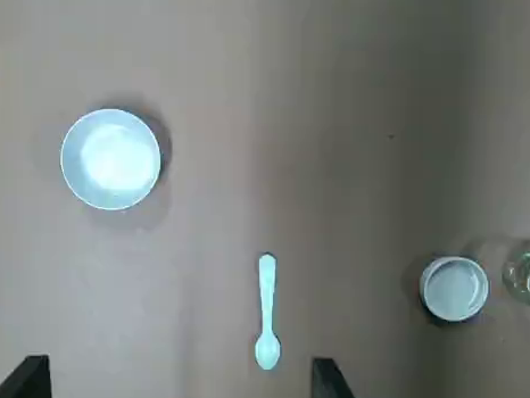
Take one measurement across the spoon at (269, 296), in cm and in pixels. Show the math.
Real span: about 16.0 cm
Edge pixels: (266, 370), (272, 255)
Span in pixels = sqrt((272 - 266)^2 + (370 - 255)^2) = 115 px
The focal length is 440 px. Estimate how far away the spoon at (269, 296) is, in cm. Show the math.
Depth = focal length * real span / span in pixels = 440 * 16.0 / 115 = 61.2 cm
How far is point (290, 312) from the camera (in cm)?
59.6
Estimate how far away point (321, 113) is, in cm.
56.4
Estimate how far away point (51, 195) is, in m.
0.576
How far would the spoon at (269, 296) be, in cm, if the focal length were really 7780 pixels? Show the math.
Depth = focal length * real span / span in pixels = 7780 * 16.0 / 115 = 1082.4 cm
